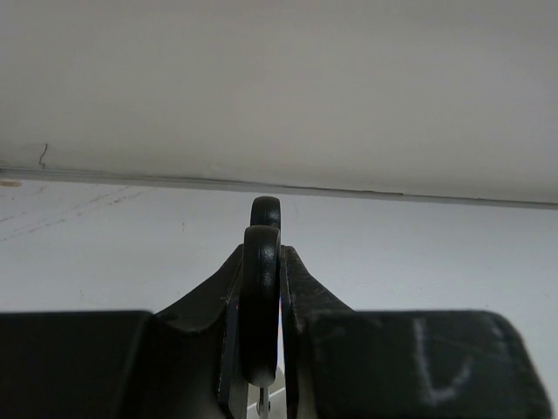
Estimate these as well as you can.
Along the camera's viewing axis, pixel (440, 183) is 50.9 centimeters out.
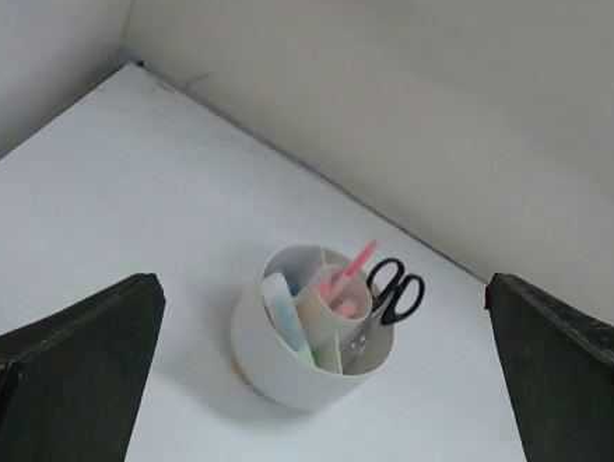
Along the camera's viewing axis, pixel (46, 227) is 53.8 centimeters out.
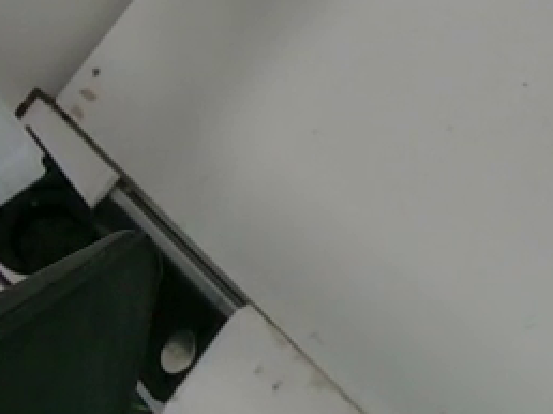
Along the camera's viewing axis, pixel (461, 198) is 50.5 centimeters out.
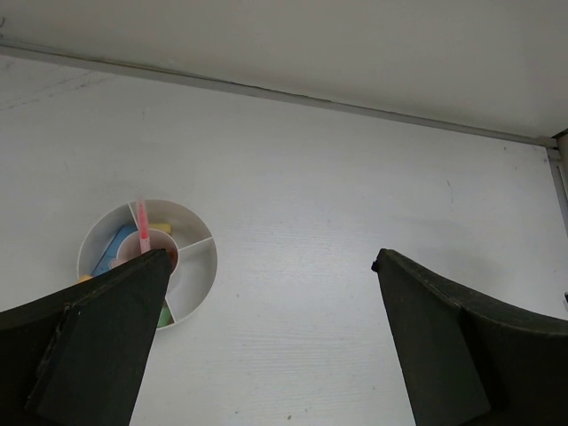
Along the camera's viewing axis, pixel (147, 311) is 12.7 centimeters out.
